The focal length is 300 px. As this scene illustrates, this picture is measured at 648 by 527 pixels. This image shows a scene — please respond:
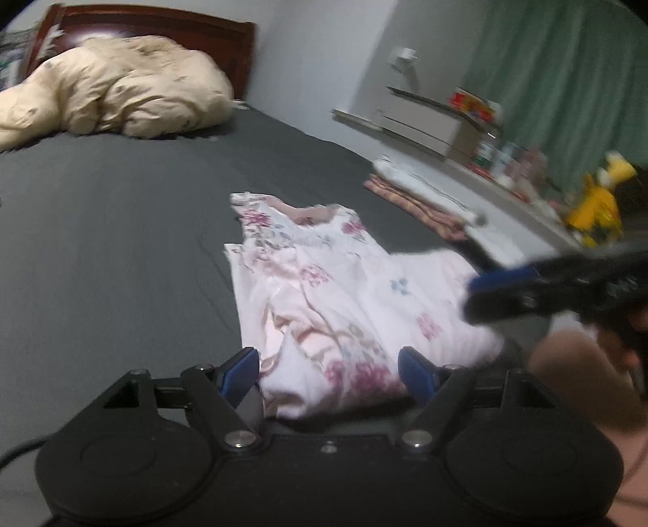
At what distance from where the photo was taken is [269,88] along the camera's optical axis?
1511 mm

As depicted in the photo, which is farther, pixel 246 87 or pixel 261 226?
pixel 246 87

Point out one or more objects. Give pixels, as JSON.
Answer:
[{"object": "wooden headboard", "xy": [161, 32]}]

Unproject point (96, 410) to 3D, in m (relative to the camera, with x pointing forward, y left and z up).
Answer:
(0.056, 0.062, -0.035)

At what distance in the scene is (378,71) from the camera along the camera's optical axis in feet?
3.348

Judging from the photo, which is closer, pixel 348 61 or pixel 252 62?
pixel 348 61

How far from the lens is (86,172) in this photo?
33.6 cm

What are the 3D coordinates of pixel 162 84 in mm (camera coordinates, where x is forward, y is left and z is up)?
(518, 399, 456)

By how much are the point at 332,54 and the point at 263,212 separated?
4.124 feet

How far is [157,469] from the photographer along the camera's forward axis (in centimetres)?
4.2

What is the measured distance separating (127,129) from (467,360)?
78.5 cm

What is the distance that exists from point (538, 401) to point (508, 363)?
28.9 centimetres

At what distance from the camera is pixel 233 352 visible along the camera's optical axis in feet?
0.664

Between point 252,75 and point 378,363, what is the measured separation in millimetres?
2139

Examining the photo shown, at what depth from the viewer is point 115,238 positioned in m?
0.248

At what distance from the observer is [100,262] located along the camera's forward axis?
21.5 cm

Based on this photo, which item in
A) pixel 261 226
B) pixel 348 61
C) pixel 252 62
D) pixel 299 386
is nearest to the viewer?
pixel 299 386

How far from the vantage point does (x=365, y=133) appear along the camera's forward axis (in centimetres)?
103.9
